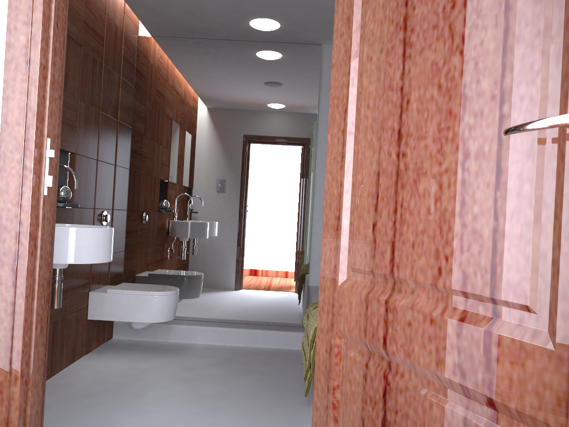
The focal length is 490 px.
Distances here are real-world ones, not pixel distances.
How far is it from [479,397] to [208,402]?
81.7 inches

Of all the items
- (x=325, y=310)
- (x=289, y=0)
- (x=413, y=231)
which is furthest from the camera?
(x=289, y=0)

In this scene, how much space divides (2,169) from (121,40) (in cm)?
268

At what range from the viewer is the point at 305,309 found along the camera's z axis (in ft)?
12.5

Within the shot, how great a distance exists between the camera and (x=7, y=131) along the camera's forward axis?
3.74ft

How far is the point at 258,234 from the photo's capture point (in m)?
3.81

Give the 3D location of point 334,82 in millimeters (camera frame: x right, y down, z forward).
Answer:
(112, -296, 1111)

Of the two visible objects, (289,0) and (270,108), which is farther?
(270,108)

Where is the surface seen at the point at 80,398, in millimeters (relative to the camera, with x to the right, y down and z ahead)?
(-1028, 930, 2481)

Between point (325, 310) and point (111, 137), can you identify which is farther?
point (111, 137)

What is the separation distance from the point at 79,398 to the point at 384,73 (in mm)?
2300

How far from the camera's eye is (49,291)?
130 cm

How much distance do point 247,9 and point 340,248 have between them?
8.70 feet

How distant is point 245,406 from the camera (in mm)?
2494

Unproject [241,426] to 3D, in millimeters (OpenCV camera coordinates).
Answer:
(-195, 975, 2260)

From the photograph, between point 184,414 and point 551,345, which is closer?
point 551,345

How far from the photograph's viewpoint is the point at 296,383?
2.89m

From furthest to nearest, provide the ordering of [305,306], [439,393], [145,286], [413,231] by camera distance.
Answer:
[305,306]
[145,286]
[413,231]
[439,393]

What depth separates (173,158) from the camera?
382 centimetres

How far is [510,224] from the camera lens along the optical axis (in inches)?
25.9

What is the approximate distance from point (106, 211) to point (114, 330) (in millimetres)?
914

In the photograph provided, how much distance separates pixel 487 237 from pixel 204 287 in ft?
10.8

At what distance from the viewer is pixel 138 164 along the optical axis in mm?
3829
